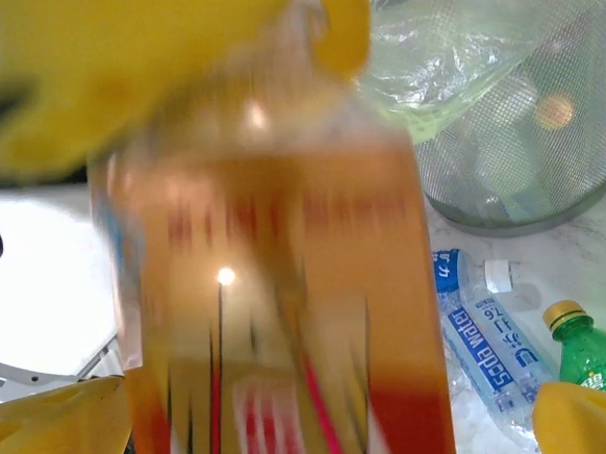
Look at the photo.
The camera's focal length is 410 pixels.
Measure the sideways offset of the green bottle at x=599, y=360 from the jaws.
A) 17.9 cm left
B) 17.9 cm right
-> B)
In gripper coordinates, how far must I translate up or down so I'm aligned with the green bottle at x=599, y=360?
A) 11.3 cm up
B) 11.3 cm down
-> B)
